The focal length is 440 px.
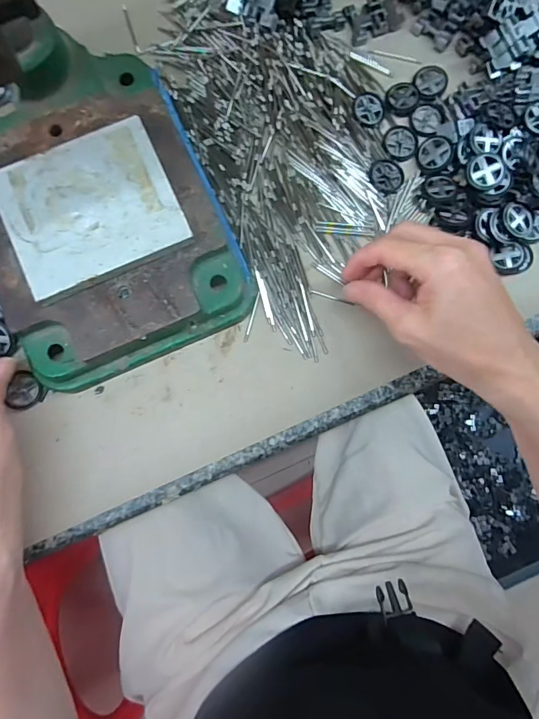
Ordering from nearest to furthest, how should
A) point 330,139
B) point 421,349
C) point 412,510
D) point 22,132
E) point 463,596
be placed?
point 421,349 < point 22,132 < point 330,139 < point 463,596 < point 412,510

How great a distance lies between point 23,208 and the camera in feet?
0.923

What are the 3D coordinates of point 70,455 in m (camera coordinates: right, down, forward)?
(-0.143, 0.069, 0.315)

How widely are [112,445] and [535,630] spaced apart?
2.325 ft

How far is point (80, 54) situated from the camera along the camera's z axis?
32.0 cm

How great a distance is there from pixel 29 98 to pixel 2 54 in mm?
181

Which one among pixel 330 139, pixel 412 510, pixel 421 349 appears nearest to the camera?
pixel 421 349

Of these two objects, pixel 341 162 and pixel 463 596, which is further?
pixel 463 596

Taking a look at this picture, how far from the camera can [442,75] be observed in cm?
35.1

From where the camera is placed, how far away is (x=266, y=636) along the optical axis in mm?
387

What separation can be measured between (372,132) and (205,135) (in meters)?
0.132

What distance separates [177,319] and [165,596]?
27.8 cm

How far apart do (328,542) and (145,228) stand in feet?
1.299

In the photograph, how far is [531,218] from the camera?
1.086ft

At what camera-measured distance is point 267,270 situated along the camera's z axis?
1.073 ft

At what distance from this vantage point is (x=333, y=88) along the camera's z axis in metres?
0.348

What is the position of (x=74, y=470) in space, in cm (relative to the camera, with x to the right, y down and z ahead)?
(-14.1, 8.0, 31.5)

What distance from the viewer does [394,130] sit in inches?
13.62

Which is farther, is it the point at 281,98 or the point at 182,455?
the point at 281,98

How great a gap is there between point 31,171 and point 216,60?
0.172 meters

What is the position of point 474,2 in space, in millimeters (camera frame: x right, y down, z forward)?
(160, -280, 343)

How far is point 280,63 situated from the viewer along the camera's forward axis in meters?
0.347

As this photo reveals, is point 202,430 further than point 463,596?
No
